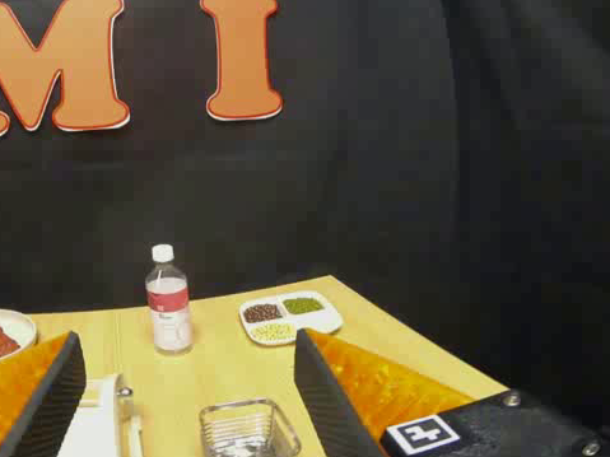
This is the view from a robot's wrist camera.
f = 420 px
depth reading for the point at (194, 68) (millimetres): 705
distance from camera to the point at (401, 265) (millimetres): 994
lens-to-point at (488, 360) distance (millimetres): 910
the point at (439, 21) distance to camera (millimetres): 844
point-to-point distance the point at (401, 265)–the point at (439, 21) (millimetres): 664
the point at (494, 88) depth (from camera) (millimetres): 791
